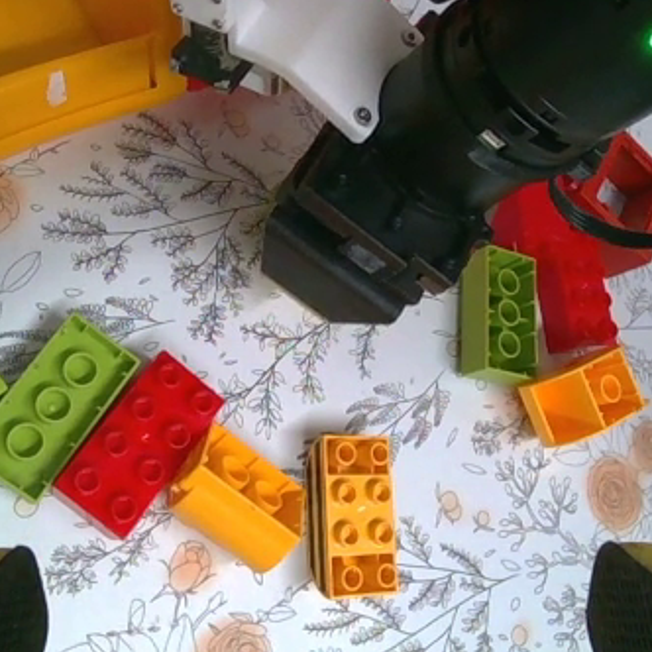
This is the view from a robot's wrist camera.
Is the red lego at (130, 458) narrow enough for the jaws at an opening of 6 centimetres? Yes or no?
yes
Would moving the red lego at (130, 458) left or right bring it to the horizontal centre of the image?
right
